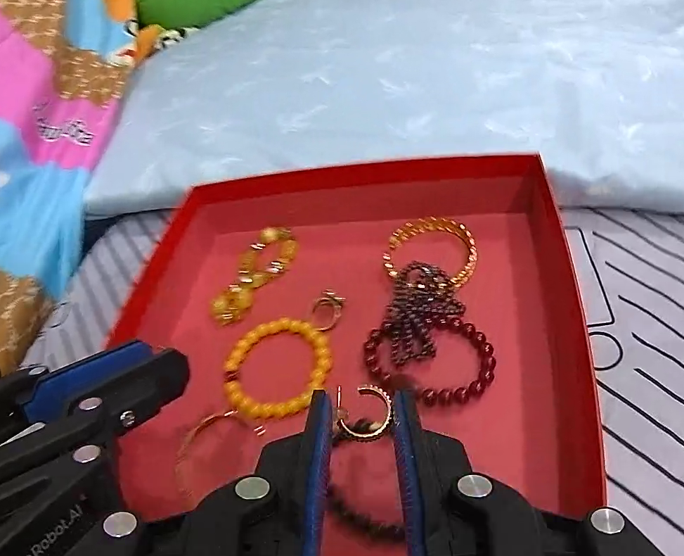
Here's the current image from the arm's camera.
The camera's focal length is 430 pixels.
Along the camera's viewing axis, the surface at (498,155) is 9.5 in out.
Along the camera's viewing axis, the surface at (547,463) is 6.6 in out.
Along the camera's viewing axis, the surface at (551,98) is 11.9 in out.
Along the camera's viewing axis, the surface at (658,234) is 9.2 in out.
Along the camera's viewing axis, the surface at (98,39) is 21.5 in out.
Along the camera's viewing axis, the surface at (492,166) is 9.7 in out.
